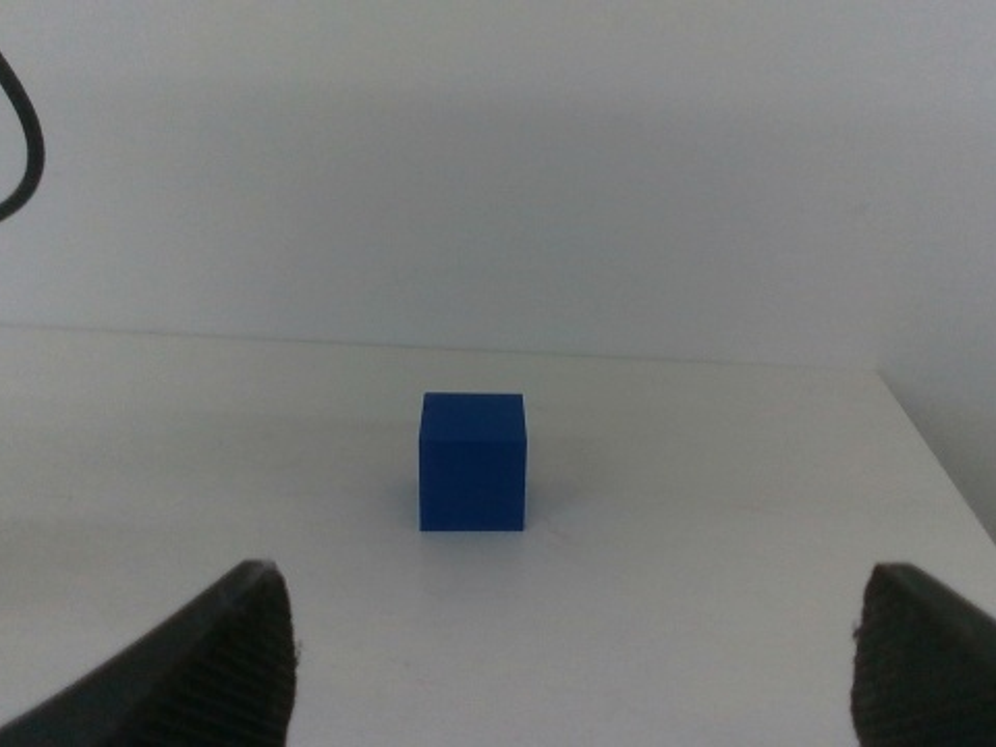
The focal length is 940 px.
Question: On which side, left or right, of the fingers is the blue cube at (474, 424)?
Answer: Left

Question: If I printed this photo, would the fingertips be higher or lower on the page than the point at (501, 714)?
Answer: Higher

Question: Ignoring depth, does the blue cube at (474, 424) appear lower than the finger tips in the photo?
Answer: No

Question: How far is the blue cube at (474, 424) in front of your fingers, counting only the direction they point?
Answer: 30.9cm

